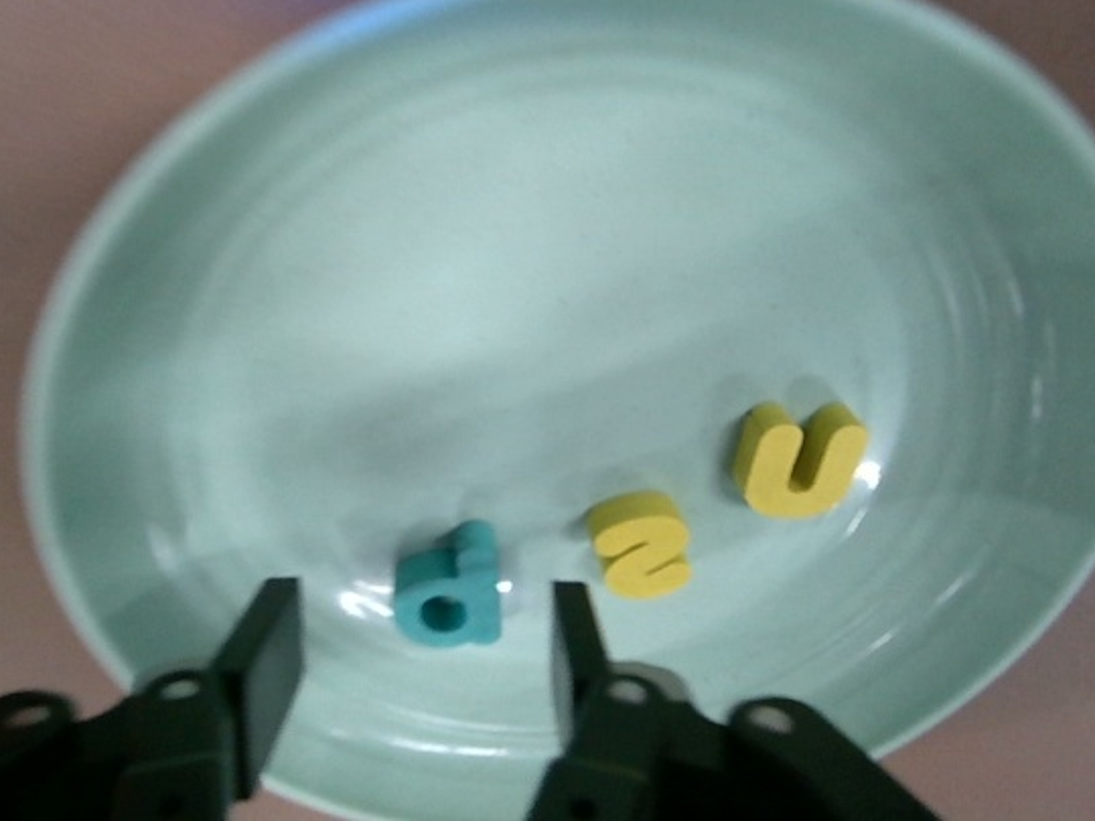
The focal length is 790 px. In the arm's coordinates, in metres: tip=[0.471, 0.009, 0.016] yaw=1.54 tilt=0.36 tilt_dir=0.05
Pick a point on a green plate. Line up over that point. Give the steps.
Green plate: at (487, 252)
Going straight down, the gripper lands at: (430, 601)
Error right in the picture: about 0.013 m
Error up in the picture: about 0.077 m
Picture right, in the arm's axes = (cos(yaw), sin(yaw)) = (cos(1.54), sin(1.54)) = (0.031, 1.000)
Picture up, in the arm's axes = (-sin(yaw), cos(yaw)) = (-1.000, 0.031)
Move = error right * picture right + error up * picture up = 0.013 * (0.031, 1.000) + 0.077 * (-1.000, 0.031) = (-0.077, 0.015) m
Target = tip + move = (0.471, 0.009) + (-0.077, 0.015) = (0.394, 0.024) m
Length of the move = sqrt((-0.077)^2 + 0.015^2) = 0.078 m
Already lined up (within 0.02 m)? 0.078 >= 0.02, so no
